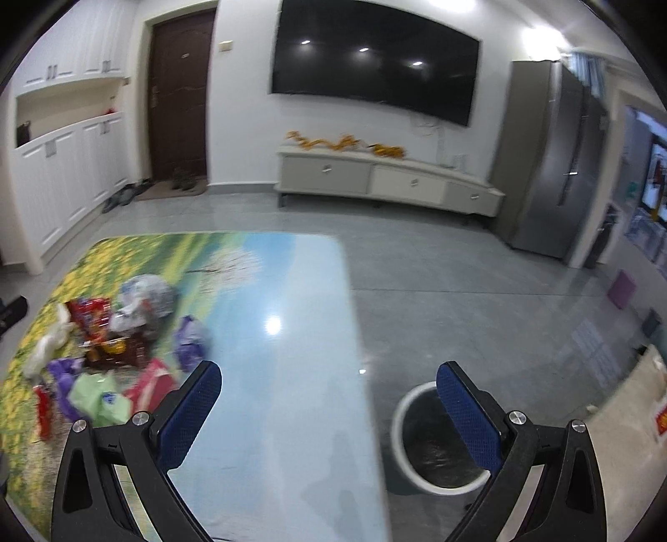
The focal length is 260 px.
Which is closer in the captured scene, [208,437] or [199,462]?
[199,462]

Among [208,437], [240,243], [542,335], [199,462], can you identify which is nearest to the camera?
[199,462]

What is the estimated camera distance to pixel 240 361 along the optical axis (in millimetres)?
262

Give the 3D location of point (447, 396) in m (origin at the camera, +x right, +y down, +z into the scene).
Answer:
(0.051, 0.046, 0.096)

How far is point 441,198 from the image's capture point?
5.777 ft

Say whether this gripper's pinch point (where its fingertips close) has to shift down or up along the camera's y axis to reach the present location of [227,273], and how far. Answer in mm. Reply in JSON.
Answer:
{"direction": "up", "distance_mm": 62}

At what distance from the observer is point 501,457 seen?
2.08 inches

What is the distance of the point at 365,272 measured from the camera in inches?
48.24

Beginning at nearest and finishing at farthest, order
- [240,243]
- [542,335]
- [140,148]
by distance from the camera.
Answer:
[240,243], [542,335], [140,148]

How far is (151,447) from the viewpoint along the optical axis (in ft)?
0.177

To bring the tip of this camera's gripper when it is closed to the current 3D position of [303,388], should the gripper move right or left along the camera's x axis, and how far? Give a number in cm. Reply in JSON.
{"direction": "left", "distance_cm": 2.8}

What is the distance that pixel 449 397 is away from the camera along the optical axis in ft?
0.310

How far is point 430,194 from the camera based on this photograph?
174.4 centimetres

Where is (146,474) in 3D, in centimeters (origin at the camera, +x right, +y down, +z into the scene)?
(-4.7, 4.7, 4.0)

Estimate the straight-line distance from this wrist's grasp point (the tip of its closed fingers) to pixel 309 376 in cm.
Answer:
14.2

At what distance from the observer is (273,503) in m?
0.154

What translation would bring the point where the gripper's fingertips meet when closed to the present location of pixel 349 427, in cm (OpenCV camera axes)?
(1.8, 9.3, 8.8)

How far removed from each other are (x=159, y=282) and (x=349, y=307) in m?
0.261

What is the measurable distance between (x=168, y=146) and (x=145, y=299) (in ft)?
9.022

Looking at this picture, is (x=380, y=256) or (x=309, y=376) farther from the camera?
(x=380, y=256)

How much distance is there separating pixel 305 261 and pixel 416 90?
1.857 metres

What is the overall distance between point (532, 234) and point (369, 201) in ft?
4.785

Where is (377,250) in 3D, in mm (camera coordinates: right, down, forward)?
(270, -224, 1407)

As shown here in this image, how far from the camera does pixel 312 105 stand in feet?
4.909

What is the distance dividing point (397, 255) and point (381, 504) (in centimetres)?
133.4

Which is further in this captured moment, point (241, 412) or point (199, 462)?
point (241, 412)

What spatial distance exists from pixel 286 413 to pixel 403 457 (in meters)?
0.262
